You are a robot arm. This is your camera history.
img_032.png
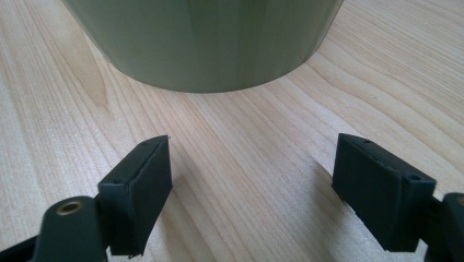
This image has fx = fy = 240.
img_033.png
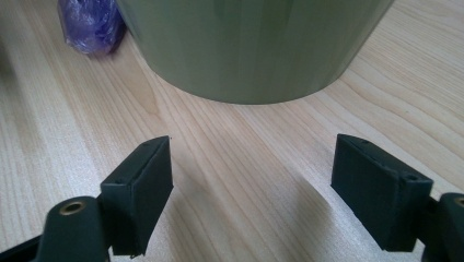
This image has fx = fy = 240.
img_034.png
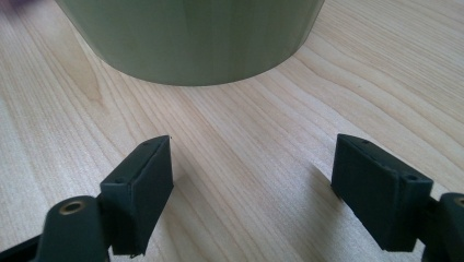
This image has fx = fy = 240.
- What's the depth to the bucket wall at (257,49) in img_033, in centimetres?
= 10.2
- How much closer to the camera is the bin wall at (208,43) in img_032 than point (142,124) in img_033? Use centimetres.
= 3.1
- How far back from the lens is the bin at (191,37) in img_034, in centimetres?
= 10.2
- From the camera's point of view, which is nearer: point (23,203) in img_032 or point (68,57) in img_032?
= point (23,203) in img_032
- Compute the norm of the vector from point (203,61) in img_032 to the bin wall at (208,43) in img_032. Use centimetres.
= 1.0
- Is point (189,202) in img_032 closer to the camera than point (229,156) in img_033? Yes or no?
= Yes.
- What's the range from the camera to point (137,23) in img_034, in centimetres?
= 9.7
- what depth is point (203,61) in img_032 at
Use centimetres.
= 10.7
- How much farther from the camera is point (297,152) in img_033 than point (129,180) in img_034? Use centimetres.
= 5.9
